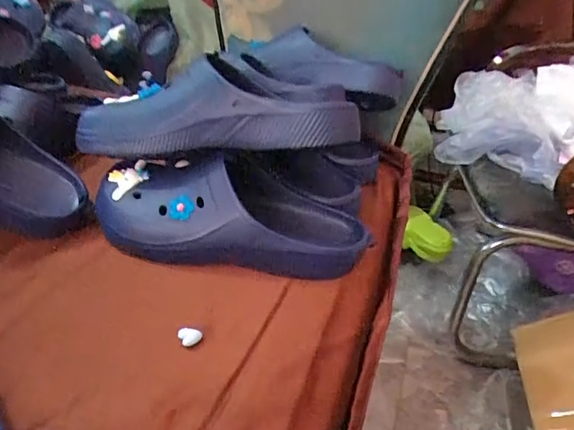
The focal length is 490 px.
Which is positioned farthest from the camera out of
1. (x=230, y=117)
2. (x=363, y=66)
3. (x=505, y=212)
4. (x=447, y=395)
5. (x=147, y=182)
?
(x=447, y=395)

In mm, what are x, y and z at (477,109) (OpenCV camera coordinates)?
(422, -233, 1093)

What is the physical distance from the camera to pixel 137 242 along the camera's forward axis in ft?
1.64

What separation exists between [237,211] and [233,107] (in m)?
0.10

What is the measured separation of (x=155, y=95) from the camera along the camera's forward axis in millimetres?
499

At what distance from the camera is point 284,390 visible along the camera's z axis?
0.40m

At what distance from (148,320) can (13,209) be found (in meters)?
0.18

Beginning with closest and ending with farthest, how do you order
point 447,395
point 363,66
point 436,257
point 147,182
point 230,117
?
point 230,117, point 147,182, point 363,66, point 447,395, point 436,257

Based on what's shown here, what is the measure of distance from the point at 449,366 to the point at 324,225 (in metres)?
0.84

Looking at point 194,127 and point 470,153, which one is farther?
point 470,153

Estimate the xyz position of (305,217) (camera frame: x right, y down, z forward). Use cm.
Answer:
(2.1, 0.2, 54.6)

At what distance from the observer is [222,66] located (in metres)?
0.54

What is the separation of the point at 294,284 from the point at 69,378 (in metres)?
0.22

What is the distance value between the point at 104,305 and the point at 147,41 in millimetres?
863

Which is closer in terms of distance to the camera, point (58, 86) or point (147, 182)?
point (147, 182)

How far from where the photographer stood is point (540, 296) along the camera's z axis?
4.339ft

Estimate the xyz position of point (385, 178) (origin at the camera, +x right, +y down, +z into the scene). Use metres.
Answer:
(0.135, -0.050, 0.677)

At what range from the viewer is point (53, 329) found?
422mm

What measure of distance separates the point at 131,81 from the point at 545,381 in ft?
3.61

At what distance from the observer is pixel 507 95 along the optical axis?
1133 mm

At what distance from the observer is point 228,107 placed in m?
0.46

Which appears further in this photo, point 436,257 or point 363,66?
point 436,257

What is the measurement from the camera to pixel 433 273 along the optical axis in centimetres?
145.0
